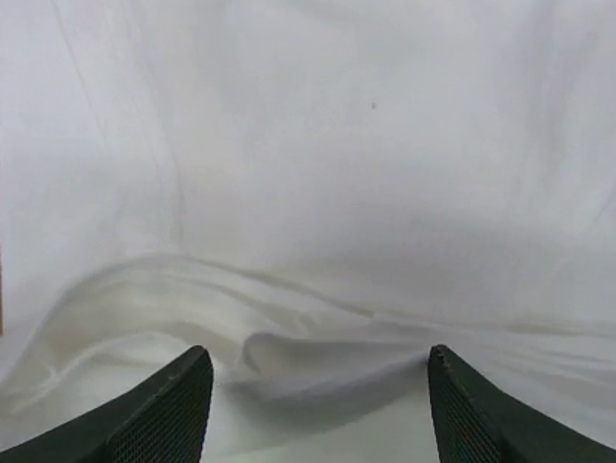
The depth of the point at <560, 230> is 15.8 centimeters.
Going straight from the point at <168, 401> to the point at <395, 88> covers 10.3 centimeters.
Along the camera's viewing axis, the point at <168, 401> is 11.1 centimeters out.
The range from the camera to the point at <493, 459> is 8.2 centimeters.
Looking through the camera, the point at <118, 99> is about 19.0 centimeters away.
The point at <341, 363> has a depth from the camera of 17.8 centimeters.
The point at <395, 88> and the point at <469, 371> differ in depth, and the closer of them is the point at <469, 371>.
